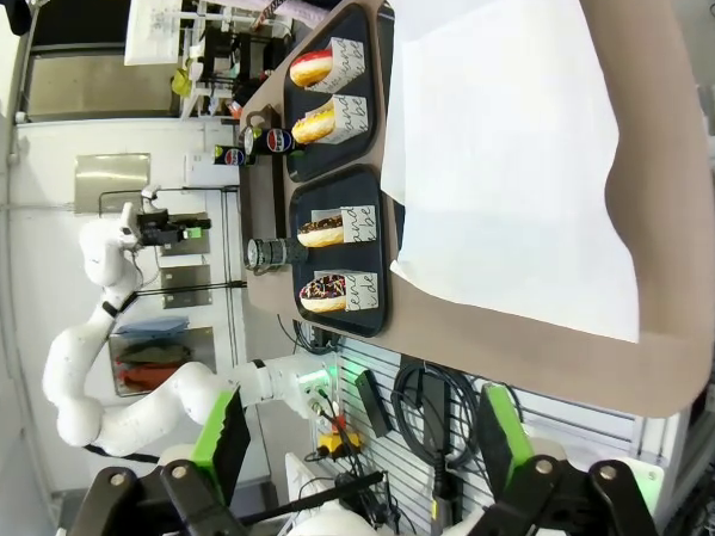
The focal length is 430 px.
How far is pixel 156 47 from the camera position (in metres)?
2.596

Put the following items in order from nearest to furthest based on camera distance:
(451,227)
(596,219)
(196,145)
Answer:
(596,219), (451,227), (196,145)

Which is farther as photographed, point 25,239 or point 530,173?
point 25,239

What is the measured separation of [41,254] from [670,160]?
4.459 meters

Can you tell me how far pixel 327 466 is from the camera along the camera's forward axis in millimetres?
1086

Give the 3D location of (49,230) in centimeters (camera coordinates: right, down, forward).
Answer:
(-291.3, -36.3, 335.9)

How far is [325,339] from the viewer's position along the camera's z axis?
1113mm

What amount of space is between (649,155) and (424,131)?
0.256 metres

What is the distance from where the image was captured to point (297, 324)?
119.2 centimetres

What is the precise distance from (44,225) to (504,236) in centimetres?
427.9

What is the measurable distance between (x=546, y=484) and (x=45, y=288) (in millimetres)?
4445

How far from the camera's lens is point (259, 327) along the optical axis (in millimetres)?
3909

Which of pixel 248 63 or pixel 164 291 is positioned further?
pixel 164 291

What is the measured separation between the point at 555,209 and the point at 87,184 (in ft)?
13.925

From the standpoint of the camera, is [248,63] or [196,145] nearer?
[248,63]

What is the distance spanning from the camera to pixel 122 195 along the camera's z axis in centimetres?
367.8

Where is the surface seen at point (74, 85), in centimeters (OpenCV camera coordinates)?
(-274.8, -179.9, 331.5)

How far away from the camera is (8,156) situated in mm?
3044

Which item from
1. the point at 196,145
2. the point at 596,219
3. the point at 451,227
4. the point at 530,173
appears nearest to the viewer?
the point at 596,219

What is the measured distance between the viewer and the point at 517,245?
397mm

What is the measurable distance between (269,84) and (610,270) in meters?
0.939

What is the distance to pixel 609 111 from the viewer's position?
0.288 m

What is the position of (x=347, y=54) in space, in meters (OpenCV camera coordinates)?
(-0.013, -0.321, 0.597)
